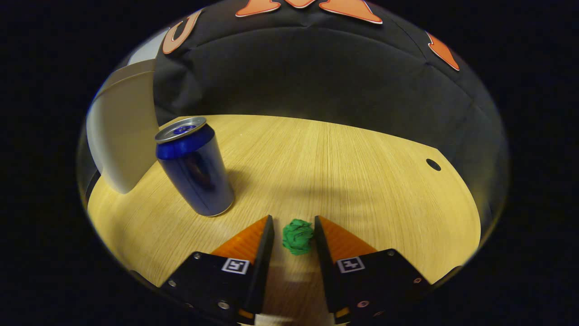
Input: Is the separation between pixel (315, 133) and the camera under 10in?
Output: no
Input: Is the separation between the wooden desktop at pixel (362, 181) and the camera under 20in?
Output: yes
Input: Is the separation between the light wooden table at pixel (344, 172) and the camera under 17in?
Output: yes
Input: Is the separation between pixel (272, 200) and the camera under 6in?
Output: no
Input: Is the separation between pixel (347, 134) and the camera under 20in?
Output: yes
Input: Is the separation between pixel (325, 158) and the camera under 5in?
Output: no
